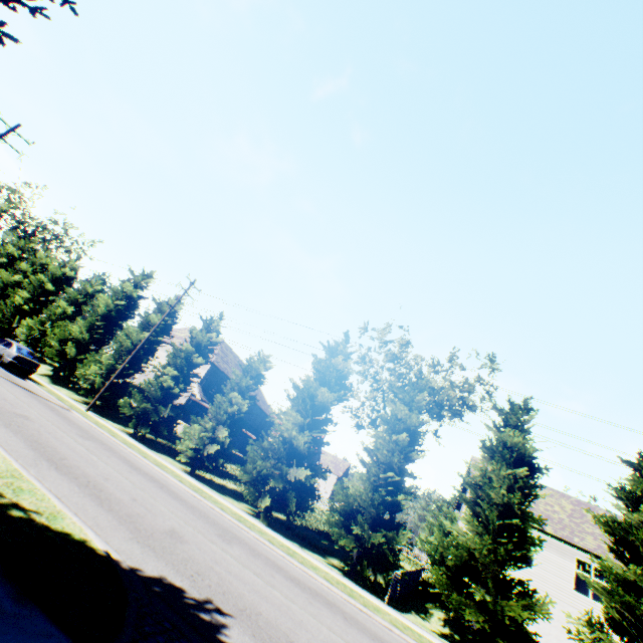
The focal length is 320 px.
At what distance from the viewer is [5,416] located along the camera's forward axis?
34.1 ft

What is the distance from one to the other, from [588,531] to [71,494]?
1231 inches

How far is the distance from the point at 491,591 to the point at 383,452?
6.68 m

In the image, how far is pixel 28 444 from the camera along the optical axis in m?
8.98

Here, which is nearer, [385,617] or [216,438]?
[385,617]

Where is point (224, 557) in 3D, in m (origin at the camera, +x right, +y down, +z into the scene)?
(-2.63, 6.38, 8.71)

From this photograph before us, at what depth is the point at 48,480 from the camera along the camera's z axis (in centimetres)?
735

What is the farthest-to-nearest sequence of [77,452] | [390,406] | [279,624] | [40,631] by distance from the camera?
[390,406], [77,452], [279,624], [40,631]

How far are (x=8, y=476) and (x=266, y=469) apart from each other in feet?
43.5

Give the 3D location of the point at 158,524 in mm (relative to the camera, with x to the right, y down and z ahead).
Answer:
(-4249, 5295, 8367)

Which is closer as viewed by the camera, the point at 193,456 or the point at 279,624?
the point at 279,624

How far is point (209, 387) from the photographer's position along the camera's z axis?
33250mm

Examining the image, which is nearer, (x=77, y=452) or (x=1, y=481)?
(x=1, y=481)

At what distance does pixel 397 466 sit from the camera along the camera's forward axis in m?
17.3

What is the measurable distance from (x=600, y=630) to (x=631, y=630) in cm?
136

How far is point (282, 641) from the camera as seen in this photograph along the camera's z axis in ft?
19.5

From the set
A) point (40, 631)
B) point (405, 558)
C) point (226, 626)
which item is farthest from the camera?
point (405, 558)

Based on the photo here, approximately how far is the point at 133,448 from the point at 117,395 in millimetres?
10281

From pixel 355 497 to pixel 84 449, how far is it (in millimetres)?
12412

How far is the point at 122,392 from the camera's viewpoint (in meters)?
25.3

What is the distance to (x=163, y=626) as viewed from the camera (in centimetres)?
450

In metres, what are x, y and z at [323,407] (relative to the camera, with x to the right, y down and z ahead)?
(0.09, 5.34, 20.00)

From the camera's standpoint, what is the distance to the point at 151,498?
10.3 metres
